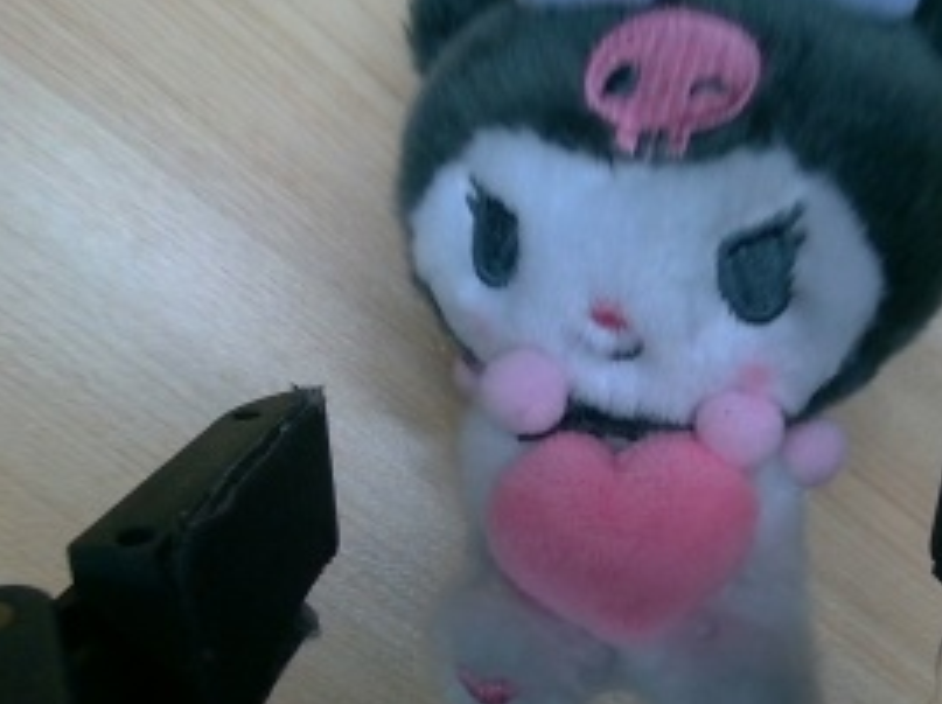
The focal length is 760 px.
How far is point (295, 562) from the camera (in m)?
0.088
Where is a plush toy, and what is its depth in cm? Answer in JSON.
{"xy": [688, 162], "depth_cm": 8.1}
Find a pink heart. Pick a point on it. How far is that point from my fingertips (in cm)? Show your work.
Where the fingertips would meet: pixel (629, 446), depth ≈ 11.2 cm
Pink heart: pixel (618, 527), depth ≈ 8.8 cm
Forward = object depth − fingertip depth = 8.8 − 11.2 = -2.4 cm
Right of the fingertips ≈ -0.3 cm
Down from the fingertips ≈ 0.8 cm
Total distance = √(forward² + right² + down²) = √((-2.4)² + (-0.3)² + 0.8²) = 2.5 cm
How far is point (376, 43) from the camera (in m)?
0.124
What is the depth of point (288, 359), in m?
0.134
